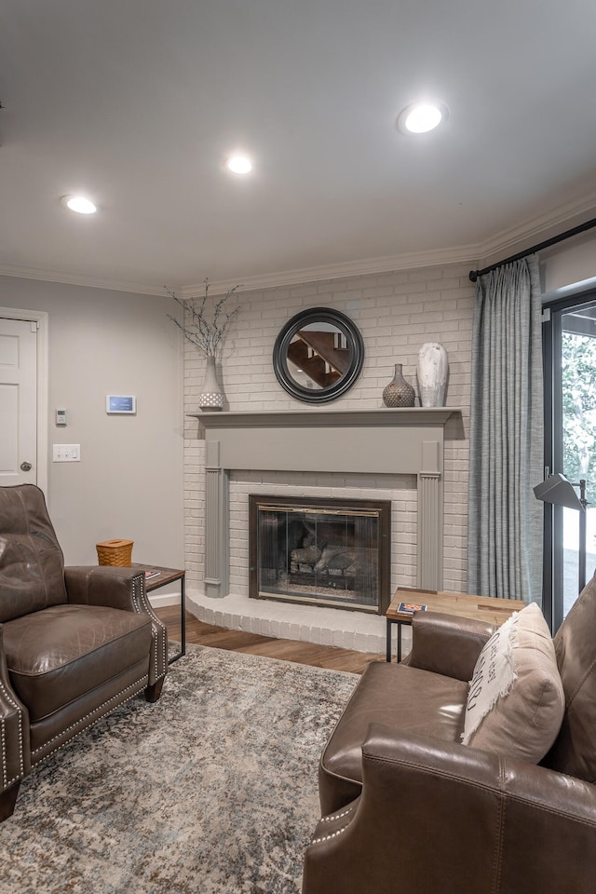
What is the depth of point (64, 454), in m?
3.537
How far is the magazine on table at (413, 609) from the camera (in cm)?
224.0
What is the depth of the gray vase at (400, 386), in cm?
309.8
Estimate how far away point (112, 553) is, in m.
3.102
